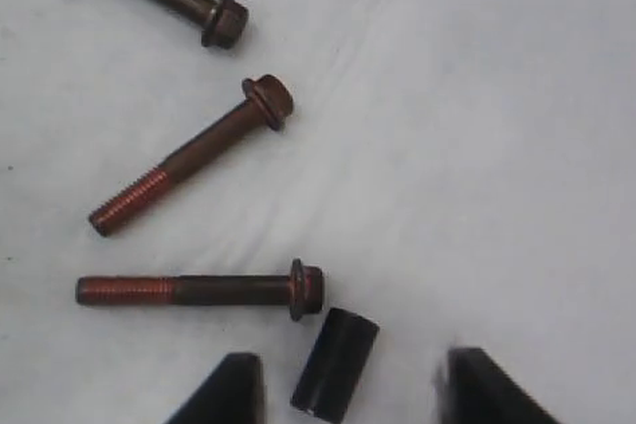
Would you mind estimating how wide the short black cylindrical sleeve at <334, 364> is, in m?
0.017 m.
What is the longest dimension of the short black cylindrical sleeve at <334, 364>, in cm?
3.4 cm.
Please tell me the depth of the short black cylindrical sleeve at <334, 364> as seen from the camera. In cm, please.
20.9 cm.
